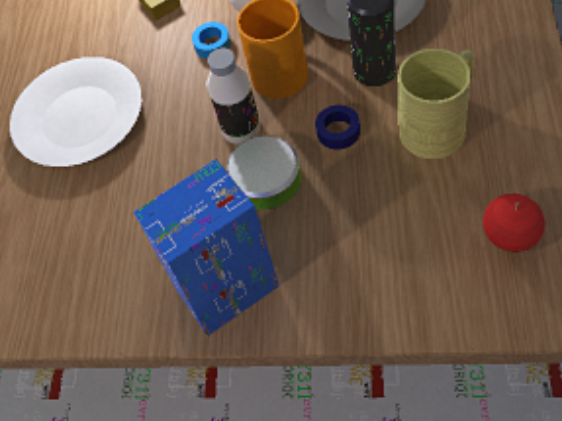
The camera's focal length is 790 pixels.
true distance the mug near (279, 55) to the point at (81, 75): 29 centimeters
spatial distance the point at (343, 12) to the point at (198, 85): 22 centimeters
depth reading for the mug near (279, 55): 92 centimeters
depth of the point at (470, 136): 93 centimeters
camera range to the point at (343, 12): 105 centimeters
